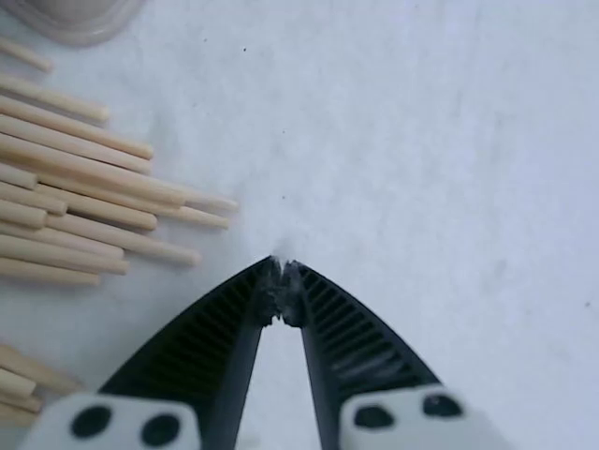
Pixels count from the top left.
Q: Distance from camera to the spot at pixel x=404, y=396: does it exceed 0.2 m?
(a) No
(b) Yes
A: a
